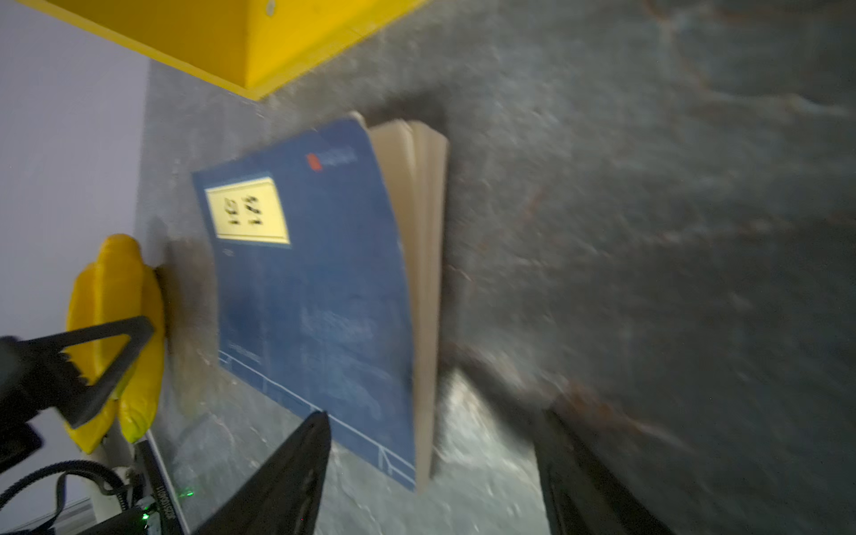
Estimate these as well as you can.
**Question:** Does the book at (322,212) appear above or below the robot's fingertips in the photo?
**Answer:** above

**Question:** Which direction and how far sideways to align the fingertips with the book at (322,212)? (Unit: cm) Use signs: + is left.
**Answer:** +4.3

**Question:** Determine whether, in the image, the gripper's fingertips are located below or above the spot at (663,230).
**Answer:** below

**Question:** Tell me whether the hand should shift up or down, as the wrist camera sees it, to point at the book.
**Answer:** up

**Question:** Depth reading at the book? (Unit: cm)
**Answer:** 12.2

